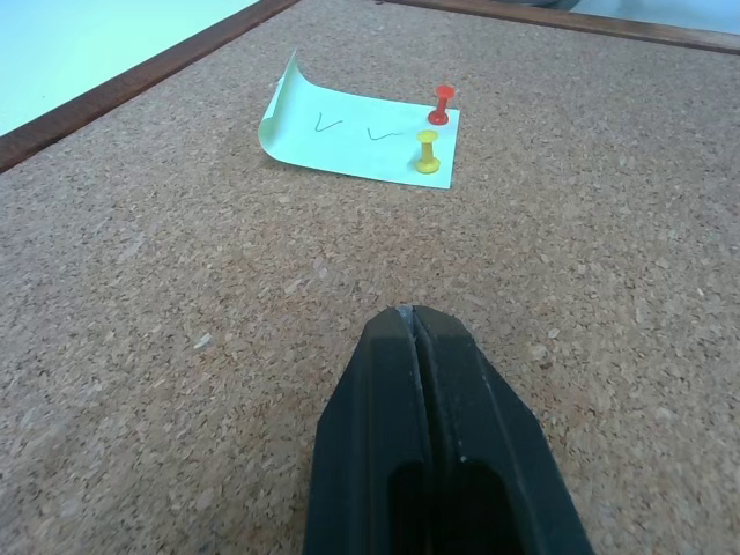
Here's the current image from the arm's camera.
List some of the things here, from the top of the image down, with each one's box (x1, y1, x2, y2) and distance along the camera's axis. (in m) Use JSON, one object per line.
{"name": "light green paper note", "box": [259, 54, 459, 188], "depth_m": 0.171}
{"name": "red push pin", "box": [428, 84, 454, 125], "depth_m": 0.162}
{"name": "yellow push pin", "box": [416, 130, 441, 173], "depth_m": 0.151}

